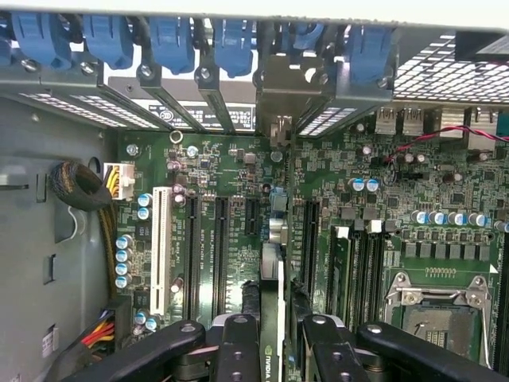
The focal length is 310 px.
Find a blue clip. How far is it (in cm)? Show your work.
Position in the image: (171, 40)
Opposite edges: (152, 47), (191, 41)
Size in pixels = sqrt((191 - 152)^2 + (47 - 41)^2) = 39 px
Real size ≈ 1.2 cm
Distance = focal length * real size / size in pixels = 310 * 1.2 / 39 = 9.5 cm
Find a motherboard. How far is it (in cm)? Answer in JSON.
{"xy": [413, 183], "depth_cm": 21.8}
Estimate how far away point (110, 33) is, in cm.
9.3
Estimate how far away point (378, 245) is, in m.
0.22
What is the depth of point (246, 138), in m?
0.22
